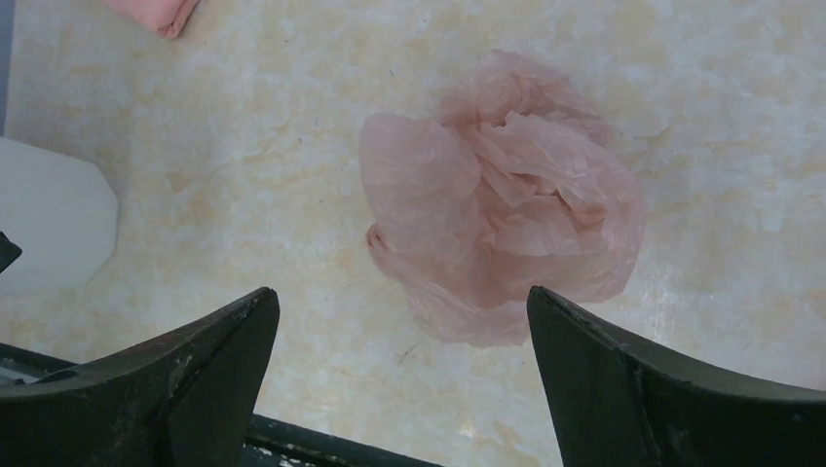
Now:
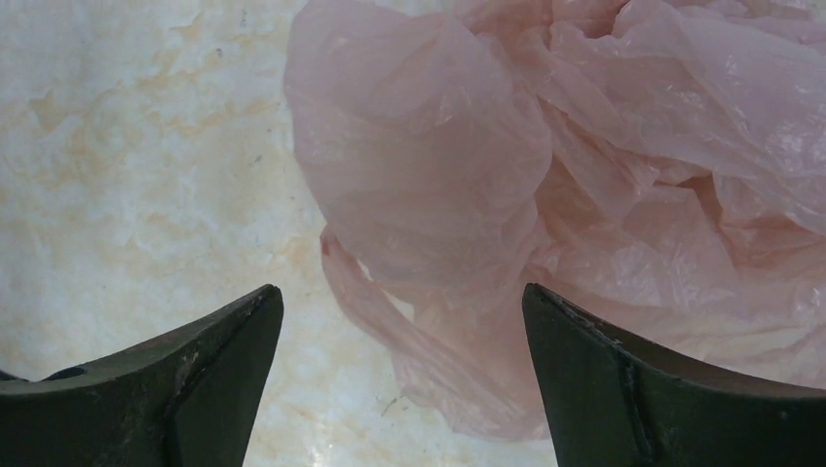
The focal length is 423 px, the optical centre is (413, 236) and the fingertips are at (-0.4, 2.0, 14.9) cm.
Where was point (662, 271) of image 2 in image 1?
[543, 235]
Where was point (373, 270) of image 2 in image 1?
[398, 247]
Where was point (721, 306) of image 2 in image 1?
[570, 249]
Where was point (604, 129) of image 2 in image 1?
[503, 165]
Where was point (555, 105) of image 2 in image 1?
[482, 156]
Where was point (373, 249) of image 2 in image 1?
[398, 238]
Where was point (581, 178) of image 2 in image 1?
[497, 188]
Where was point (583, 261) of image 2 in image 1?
[507, 236]
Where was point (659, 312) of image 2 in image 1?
[546, 258]
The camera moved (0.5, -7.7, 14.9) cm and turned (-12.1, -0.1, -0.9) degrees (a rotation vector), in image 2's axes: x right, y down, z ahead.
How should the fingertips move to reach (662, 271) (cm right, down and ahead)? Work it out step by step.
Match in image 1: (543, 235)
Lens distortion: small
Corrected for the turn = (543, 235) rotated by (12.1, 0.1, 0.9) degrees = (547, 146)
Parallax in y = 146 − 271 = -125 px
Pixels from centre = 146 − 236 = -90 px
Depth = (focal length × move down − pixels from centre × move ahead) ÷ parallax = (423 × (-7.7) − (-90) × 14.9) ÷ (-125) = (-3257.1 − (-1341)) ÷ (-125) = -1916.1 ÷ (-125) = 15.3 cm
Right of the camera = (x − centre x) × depth ÷ focal length = (662 − 413) × 15.3 ÷ 423 = 9.0 cm
Down from the camera = (y − centre y) × depth ÷ focal length = (271 − 236) × 15.3 ÷ 423 = 1.3 cm
From the fingertips = (right, down, depth) − fingertips = (9.0, 1.3, 15.3) − (-0.4, 2.0, 14.9) = (9.4, -0.7, 0.4) cm
Between the fingers? no
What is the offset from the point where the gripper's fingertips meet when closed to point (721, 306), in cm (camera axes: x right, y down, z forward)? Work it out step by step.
Match in image 1: (570, 249)
Lens distortion: small
Corrected for the turn = (570, 249) rotated by (12.1, 0.1, 0.9) degrees = (574, 161)
Parallax in x = 574 − 721 = -147 px
Pixels from centre = 574 − 413 = 161 px
Depth = (focal length × move right − pixels from centre × move ahead) ÷ parallax = (423 × 0.5 − 161 × 14.9) ÷ (-147) = (211.5 − 2398.9) ÷ (-147) = -2187.4 ÷ (-147) = 14.9 cm
Right of the camera ≈ 11.0 cm
Down from the camera ≈ 2.5 cm
From the fingertips = (right, down, depth) − fingertips = (11.0, 2.5, 14.9) − (-0.4, 2.0, 14.9) = (11.4, 0.5, 0.0) cm
Between the fingers? no
